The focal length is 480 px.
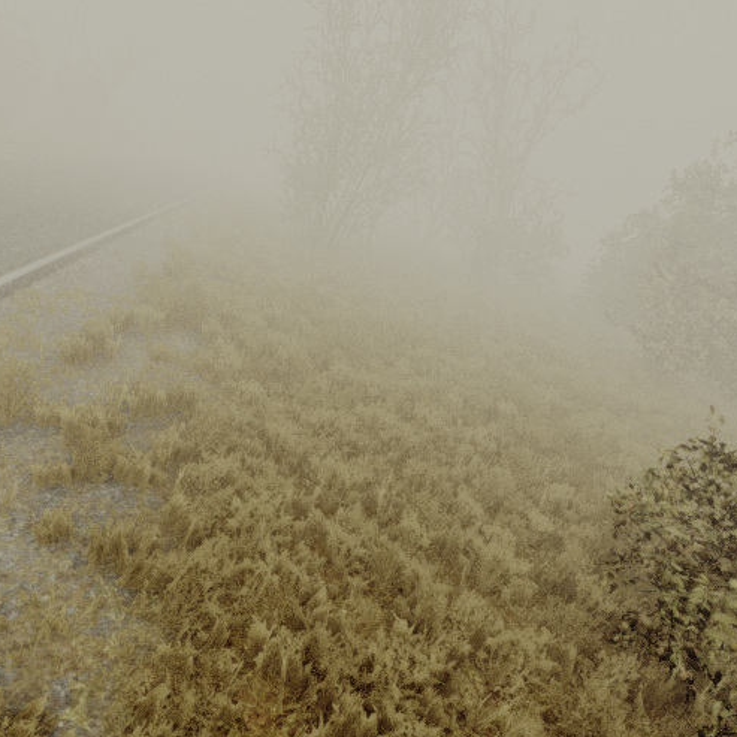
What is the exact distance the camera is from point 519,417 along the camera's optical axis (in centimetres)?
887

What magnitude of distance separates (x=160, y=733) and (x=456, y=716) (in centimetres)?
226

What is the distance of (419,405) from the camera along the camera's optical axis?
7.59 m

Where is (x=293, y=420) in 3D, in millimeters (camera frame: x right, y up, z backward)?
(-1127, -799, -7023)

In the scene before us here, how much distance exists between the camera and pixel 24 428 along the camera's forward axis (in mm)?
4809

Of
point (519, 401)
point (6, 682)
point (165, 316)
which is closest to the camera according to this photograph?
point (6, 682)

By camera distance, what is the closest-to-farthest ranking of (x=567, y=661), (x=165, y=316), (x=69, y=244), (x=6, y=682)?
(x=6, y=682) < (x=567, y=661) < (x=165, y=316) < (x=69, y=244)

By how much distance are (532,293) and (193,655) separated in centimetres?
2688

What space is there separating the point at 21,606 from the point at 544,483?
20.9 feet

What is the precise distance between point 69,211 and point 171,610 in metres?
14.1

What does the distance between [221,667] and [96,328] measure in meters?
5.32

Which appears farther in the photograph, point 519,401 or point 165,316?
point 519,401

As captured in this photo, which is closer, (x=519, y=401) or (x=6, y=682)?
(x=6, y=682)

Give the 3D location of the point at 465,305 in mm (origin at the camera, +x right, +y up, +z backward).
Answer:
(3485, 2215, -18111)

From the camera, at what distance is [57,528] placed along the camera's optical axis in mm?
3677

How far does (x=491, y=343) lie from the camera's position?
44.1 ft

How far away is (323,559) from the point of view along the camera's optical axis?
443 centimetres

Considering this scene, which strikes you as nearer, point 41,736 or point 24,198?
point 41,736

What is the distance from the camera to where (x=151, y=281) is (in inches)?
351

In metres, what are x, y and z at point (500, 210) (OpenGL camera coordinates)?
(6.72, 8.10, -26.30)

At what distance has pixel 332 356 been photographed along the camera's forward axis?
898cm
